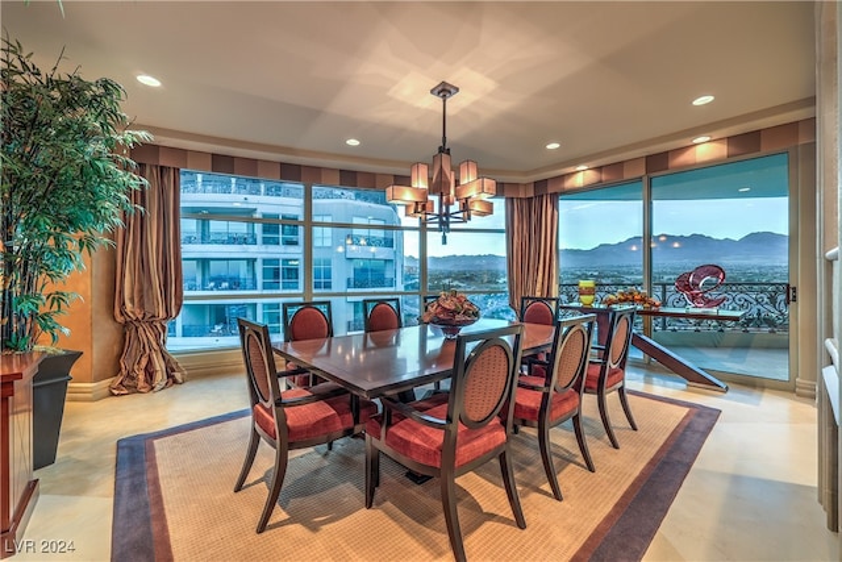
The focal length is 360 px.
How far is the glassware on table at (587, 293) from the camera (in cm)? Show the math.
Edges: (586, 279), (586, 306)
True size ≈ 32.2 cm
Size in the image = 306 − 279 = 27 px
Depth = focal length × true size ÷ size in the image = 360 × 32.2 ÷ 27 = 429.3 cm
